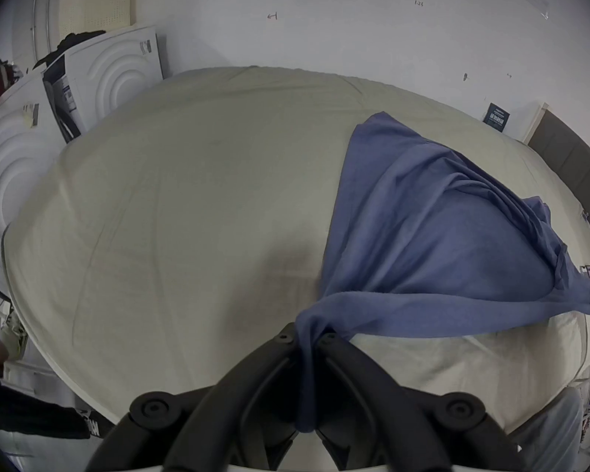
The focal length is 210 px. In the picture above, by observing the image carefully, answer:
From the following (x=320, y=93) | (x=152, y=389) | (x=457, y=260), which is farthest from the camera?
(x=320, y=93)

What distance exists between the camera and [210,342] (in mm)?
156

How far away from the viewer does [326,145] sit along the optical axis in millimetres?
317

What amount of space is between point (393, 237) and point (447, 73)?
112.6cm

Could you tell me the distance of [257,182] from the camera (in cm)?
25.9

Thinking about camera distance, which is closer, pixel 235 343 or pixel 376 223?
pixel 235 343

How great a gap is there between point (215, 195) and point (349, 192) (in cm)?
16.5

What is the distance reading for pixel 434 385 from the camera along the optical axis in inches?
4.97

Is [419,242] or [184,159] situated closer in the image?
[419,242]

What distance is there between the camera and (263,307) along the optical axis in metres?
0.17

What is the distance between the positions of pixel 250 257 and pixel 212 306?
58mm

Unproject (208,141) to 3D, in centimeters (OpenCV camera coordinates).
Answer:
(-14.8, -15.9, 31.7)

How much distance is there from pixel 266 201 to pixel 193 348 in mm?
172

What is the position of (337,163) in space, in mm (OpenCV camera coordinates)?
(61, -106, 289)

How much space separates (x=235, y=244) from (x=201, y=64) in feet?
4.05

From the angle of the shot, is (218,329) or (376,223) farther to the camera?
(376,223)

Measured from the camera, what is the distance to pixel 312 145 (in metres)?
0.31

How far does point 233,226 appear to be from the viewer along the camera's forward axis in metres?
0.22

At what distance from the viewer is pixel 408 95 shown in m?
0.64

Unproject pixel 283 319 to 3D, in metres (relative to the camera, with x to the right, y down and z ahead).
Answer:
(-0.010, 0.071, 0.169)

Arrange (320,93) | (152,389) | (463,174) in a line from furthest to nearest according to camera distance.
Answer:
1. (320,93)
2. (463,174)
3. (152,389)

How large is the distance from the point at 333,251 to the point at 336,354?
0.443 feet

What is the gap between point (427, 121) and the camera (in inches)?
17.63
